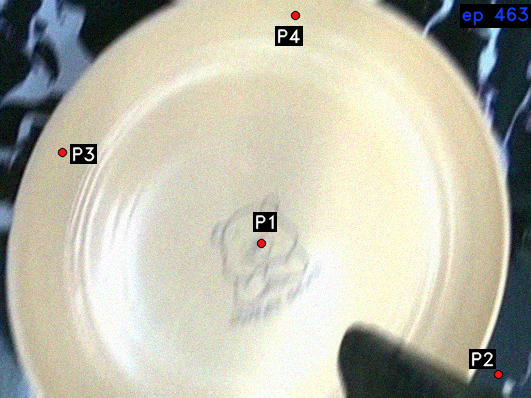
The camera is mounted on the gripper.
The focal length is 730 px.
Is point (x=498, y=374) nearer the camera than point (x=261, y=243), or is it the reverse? Of point (x=498, y=374) and point (x=261, y=243), the one in front from the camera's view is point (x=261, y=243).
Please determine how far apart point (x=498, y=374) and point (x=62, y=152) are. Taking depth into account, point (x=498, y=374) and point (x=62, y=152) are 0.232 m apart.
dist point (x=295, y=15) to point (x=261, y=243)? distance from point (x=295, y=15) to point (x=261, y=243) is roughly 0.085 m
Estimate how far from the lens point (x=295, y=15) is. The camera's distance to point (x=295, y=15) comes out to 0.266 m.
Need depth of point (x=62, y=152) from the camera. Point (x=62, y=152) sits 0.235 m from the camera.
